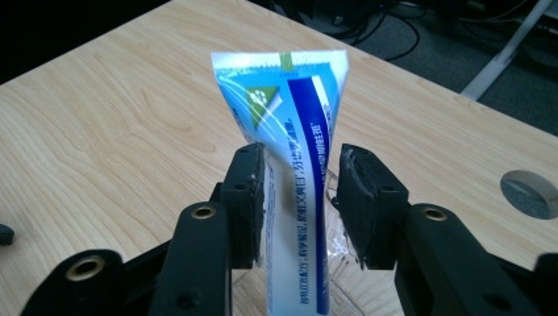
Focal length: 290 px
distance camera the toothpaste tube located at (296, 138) I'd say 9.3 centimeters.
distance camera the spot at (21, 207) I'd say 26.2 centimeters.
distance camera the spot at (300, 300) I'd say 11.4 centimeters.
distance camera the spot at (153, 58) I'd say 38.2 centimeters.
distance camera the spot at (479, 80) I'd say 124.8 centimeters.
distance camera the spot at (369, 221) I'd say 7.9 centimeters.
